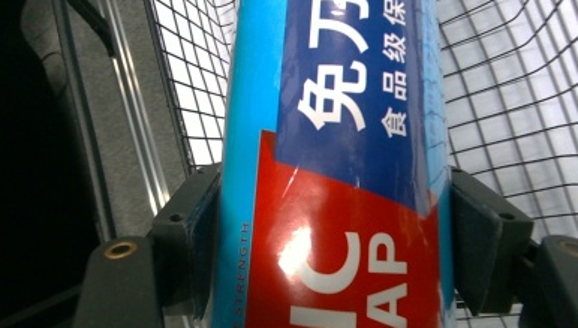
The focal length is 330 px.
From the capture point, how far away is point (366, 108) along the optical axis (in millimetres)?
66

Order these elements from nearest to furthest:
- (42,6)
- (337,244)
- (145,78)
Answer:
(337,244) < (145,78) < (42,6)

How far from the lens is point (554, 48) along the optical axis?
14.4cm

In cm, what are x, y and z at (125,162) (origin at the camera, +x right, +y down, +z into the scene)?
(-54.5, -0.5, 108.3)

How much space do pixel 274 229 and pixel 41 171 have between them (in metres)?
1.220

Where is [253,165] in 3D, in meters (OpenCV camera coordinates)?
(-0.007, 0.000, 0.069)

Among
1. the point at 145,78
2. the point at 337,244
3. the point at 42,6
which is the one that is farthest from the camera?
the point at 42,6

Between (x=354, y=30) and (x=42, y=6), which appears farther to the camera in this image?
(x=42, y=6)

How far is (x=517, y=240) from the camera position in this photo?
6.8 centimetres

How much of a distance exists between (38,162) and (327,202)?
4.051 feet

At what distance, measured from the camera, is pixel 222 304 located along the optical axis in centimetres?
6.8

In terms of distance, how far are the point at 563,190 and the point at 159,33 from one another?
19.5 cm

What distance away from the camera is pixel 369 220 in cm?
6.3

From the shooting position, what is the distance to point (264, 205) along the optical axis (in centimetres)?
6.7

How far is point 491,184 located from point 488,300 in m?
0.102

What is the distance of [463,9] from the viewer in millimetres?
158

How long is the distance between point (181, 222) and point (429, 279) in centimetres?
5.3

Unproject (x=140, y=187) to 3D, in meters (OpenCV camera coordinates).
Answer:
(-0.486, 0.078, 1.062)

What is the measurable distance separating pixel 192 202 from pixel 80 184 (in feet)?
4.099

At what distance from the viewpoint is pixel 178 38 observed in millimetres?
158

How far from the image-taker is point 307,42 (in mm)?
68

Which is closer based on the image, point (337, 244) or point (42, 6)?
point (337, 244)

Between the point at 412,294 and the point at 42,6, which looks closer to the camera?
the point at 412,294
